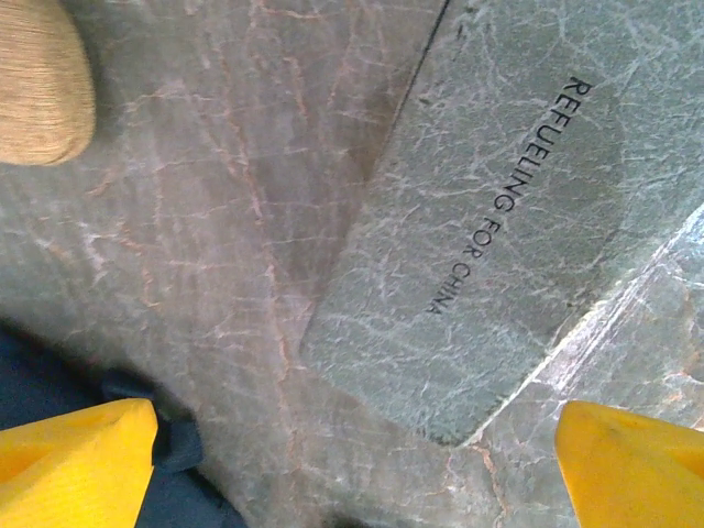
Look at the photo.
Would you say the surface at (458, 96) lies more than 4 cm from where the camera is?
Yes.

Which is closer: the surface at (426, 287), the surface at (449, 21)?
surface at (449, 21)

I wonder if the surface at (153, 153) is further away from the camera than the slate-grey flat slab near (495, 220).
Yes.

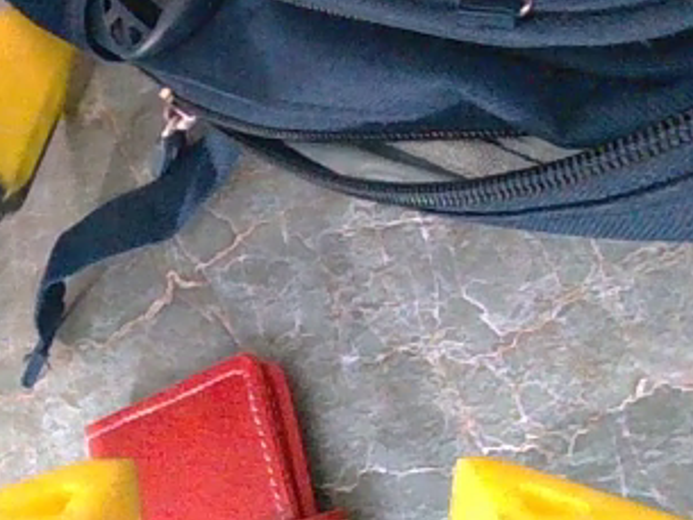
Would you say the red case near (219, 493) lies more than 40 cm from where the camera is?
No.

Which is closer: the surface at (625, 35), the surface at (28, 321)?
surface at (625, 35)

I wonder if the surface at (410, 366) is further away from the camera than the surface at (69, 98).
No.

